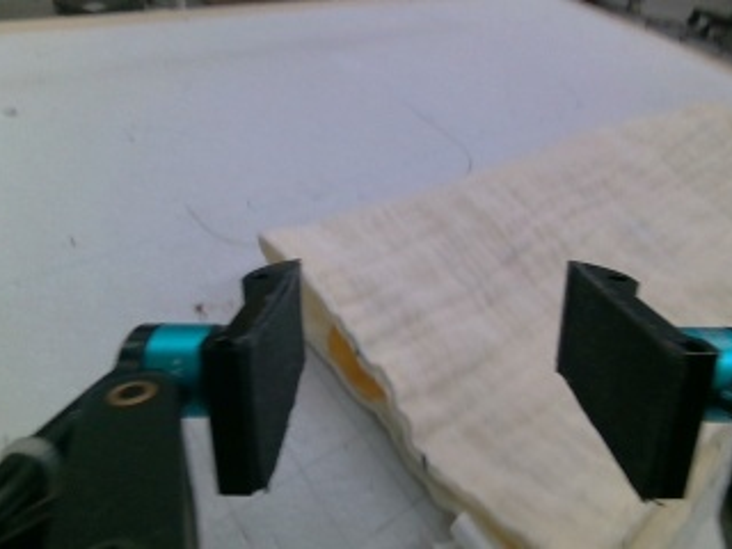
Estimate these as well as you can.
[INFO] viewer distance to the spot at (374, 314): 16 centimetres
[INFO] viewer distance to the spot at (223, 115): 26 centimetres
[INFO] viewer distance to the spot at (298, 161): 24 centimetres
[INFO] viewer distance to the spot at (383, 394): 15 centimetres
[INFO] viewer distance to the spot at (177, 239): 19 centimetres
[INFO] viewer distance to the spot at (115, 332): 16 centimetres
